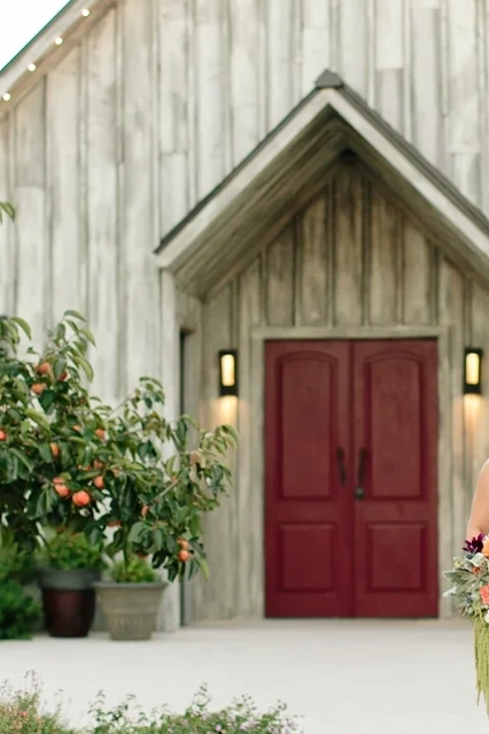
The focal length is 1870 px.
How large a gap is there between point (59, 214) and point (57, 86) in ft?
3.62

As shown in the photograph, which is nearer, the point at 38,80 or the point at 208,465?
the point at 208,465

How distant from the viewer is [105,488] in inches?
313

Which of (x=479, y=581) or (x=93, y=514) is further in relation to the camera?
(x=93, y=514)

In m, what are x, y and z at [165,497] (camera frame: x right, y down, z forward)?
(-0.33, 0.56, 8.00)

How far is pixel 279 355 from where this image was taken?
1719cm

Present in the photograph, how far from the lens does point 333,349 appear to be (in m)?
17.1

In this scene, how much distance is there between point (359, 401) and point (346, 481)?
2.47ft

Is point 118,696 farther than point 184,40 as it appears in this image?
No

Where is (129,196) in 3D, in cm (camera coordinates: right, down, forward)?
(-99, -145, 1601)

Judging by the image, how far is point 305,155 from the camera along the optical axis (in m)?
16.2

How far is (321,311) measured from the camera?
1712 centimetres

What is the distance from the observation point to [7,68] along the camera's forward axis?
51.9ft

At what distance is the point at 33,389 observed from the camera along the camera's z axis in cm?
808

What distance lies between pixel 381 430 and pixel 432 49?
3574 mm

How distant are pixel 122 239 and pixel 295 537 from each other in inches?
129

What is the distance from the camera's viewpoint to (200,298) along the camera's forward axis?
1713 cm

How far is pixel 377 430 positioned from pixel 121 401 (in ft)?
8.37

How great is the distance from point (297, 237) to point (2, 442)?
960cm

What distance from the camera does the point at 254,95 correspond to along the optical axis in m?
15.9

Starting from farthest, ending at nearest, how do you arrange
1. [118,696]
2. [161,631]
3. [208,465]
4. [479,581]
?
[161,631], [118,696], [208,465], [479,581]

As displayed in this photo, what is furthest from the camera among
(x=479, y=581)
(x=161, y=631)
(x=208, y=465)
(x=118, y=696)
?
(x=161, y=631)

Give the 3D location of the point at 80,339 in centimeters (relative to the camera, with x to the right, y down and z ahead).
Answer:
(-73, -12, 844)
